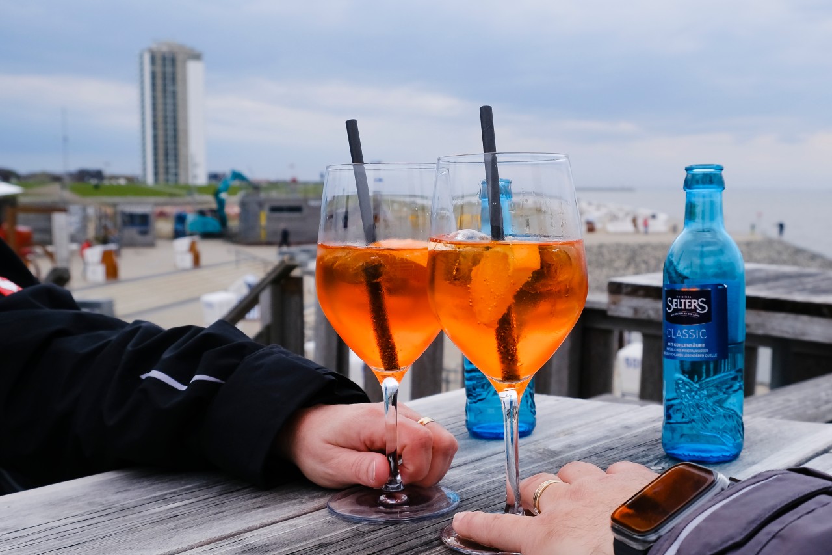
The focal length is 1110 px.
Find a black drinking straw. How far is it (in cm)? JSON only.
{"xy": [496, 233], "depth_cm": 62.2}
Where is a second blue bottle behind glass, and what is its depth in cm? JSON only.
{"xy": [475, 379], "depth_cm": 87.3}
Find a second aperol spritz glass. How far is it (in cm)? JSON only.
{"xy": [380, 306], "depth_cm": 67.0}
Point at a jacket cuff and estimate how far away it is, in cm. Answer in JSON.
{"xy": [267, 410], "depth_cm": 70.5}
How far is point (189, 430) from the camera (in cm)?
72.0
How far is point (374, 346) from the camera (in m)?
0.683
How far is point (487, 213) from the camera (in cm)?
62.8
